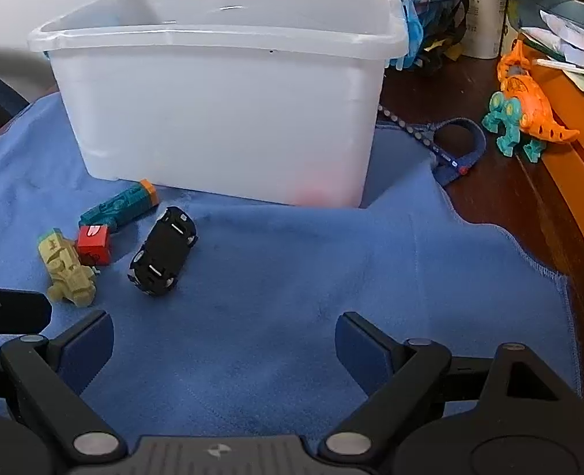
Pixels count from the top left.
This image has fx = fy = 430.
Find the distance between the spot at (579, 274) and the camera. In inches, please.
11 in
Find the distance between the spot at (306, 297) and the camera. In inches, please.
10 in
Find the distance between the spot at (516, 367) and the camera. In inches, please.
3 in
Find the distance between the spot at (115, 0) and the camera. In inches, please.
14 in
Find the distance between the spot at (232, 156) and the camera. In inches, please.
12 in
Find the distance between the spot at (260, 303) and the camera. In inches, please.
10 in
